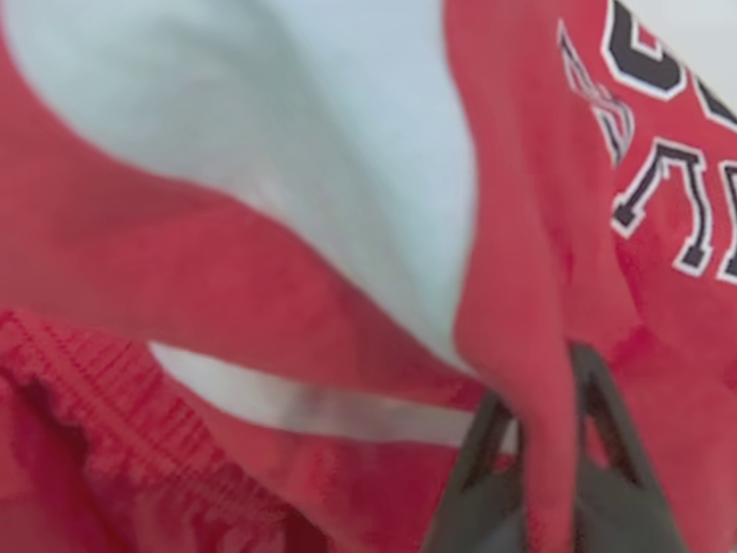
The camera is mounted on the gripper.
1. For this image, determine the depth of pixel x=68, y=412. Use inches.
6.2
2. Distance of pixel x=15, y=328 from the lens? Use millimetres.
153
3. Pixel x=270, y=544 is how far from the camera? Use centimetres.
16.2
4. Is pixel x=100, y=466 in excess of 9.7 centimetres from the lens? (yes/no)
Yes
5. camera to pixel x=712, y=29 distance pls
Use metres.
0.190
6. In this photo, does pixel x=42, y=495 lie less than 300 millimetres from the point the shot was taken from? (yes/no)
Yes
